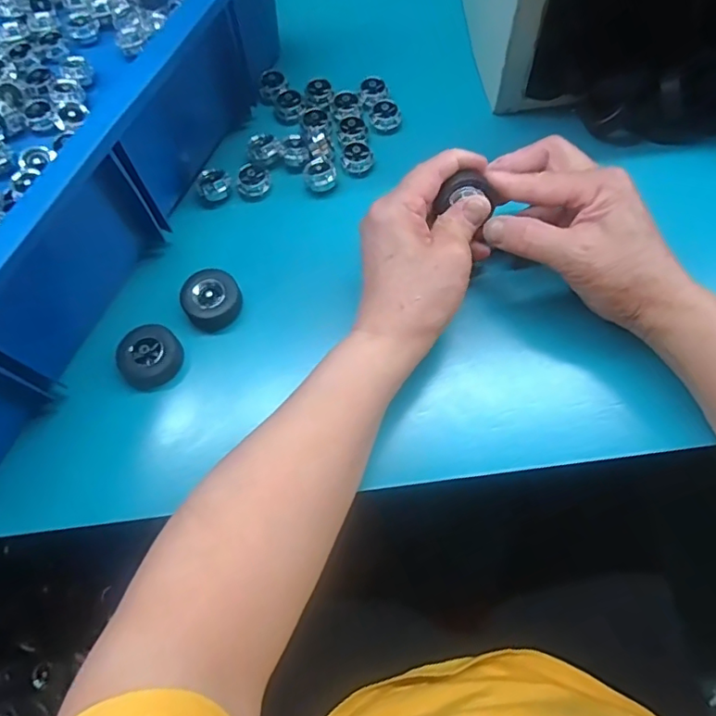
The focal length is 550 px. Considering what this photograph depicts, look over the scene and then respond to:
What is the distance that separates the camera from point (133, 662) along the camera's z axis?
0.225m

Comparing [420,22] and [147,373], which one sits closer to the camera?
[147,373]

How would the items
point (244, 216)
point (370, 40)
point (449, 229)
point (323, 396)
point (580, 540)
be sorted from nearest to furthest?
point (323, 396) < point (449, 229) < point (244, 216) < point (370, 40) < point (580, 540)

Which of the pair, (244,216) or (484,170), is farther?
(244,216)

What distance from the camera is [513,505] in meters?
0.554

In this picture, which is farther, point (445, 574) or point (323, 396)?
point (445, 574)

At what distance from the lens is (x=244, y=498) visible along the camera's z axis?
0.263 m

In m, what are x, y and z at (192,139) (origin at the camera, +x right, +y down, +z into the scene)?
(-0.119, -0.158, 0.393)

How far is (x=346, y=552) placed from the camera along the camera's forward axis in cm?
53.6

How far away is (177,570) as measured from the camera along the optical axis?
243 millimetres

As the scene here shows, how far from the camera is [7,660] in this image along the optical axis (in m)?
0.494

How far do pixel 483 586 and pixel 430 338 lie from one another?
336 mm

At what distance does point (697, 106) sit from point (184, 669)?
464mm

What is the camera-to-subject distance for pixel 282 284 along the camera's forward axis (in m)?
0.385

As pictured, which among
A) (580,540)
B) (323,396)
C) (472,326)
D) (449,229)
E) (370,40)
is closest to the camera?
(323,396)

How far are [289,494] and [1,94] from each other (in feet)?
1.270

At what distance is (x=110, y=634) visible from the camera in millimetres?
242

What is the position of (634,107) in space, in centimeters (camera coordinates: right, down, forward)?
(20.5, -18.5, 39.4)

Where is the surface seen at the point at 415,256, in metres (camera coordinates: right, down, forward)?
(0.031, -0.055, 0.295)

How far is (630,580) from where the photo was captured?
1.654 ft

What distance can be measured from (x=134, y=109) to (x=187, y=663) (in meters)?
0.279

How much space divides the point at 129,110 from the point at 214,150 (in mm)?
121

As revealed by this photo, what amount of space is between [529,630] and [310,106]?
1.642 feet
